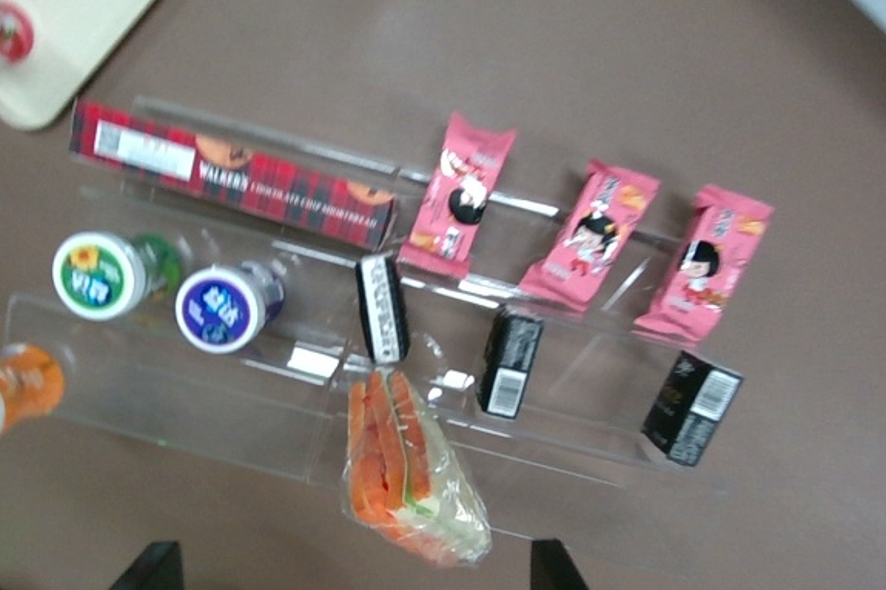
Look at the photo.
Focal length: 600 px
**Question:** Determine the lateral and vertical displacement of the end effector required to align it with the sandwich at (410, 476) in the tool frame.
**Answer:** Right by 15 mm / down by 38 mm

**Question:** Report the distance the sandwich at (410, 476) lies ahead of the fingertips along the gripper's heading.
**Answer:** 157 mm

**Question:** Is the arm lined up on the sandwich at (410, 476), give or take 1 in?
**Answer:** Nope

